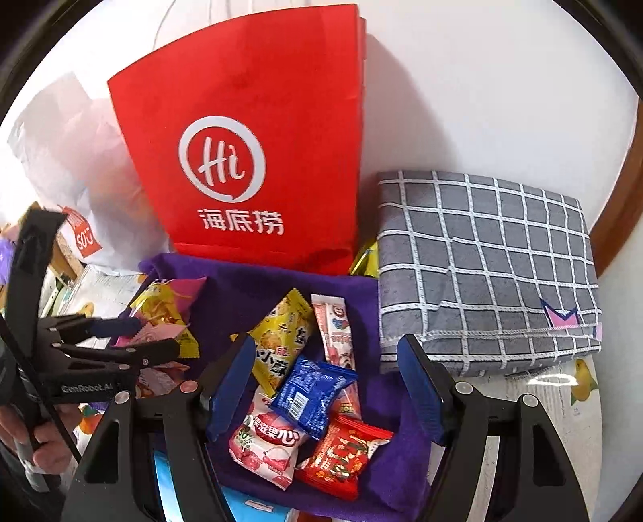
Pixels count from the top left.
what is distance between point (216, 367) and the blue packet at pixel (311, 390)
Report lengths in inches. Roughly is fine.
4

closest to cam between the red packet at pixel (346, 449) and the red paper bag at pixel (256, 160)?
red packet

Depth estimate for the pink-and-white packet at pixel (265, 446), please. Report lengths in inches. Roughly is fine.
6

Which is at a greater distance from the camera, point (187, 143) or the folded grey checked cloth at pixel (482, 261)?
folded grey checked cloth at pixel (482, 261)

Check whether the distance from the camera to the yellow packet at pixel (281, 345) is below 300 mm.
yes

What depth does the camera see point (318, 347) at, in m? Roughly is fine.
0.23

